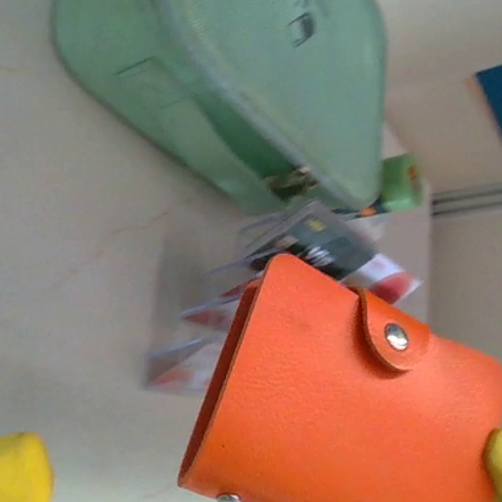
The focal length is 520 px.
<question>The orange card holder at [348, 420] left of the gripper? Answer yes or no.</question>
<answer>No.</answer>
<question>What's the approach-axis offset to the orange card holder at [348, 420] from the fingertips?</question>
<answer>5.3 cm.</answer>
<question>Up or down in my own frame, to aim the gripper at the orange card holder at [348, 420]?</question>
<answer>Down.</answer>
